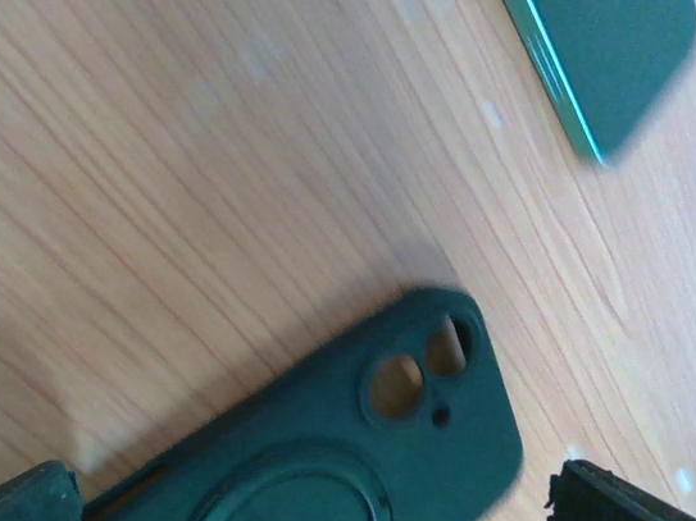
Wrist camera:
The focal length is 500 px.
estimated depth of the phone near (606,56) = 15.7 cm
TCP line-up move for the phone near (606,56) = 9.3 cm to the right, 7.8 cm up
